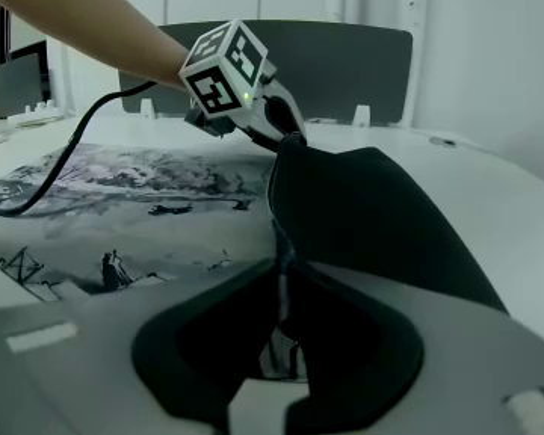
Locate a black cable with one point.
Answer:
[44, 191]

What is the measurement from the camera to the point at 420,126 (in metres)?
0.610

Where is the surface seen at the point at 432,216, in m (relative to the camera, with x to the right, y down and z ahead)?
(0.170, 0.008, 0.216)

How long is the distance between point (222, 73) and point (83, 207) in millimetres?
217

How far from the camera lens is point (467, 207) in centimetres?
22.9

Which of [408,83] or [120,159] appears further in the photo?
[408,83]

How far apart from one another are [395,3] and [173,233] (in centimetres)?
75.2

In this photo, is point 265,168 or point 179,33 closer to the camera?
point 265,168

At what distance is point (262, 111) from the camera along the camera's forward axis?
0.269m

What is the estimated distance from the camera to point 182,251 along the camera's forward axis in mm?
188

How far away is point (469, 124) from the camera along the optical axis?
534 mm

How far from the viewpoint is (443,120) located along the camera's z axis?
0.582 meters

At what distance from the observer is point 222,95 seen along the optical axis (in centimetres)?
21.4

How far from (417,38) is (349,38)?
0.193 m

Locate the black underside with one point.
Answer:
[369, 209]

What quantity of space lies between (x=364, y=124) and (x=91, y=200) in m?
0.577

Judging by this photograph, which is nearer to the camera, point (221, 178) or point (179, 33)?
point (221, 178)

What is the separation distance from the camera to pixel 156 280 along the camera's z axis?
6.49 inches

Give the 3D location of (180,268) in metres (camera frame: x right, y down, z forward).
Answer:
(-0.069, 0.041, 0.175)
